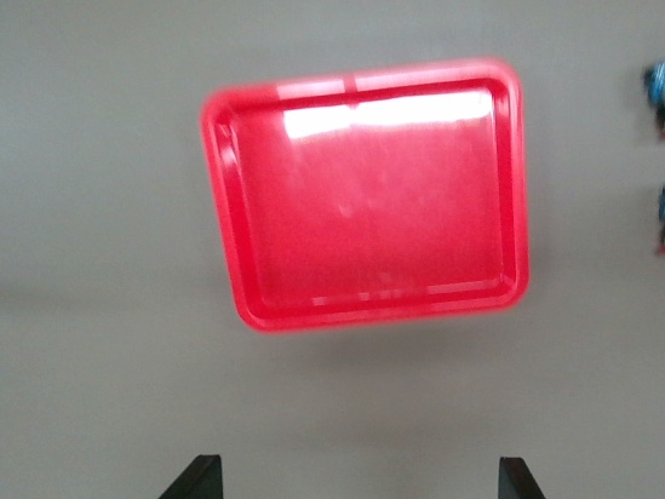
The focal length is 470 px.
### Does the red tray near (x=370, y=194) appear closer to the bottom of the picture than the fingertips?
No

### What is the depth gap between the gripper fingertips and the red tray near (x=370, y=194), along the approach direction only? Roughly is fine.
About 37 cm

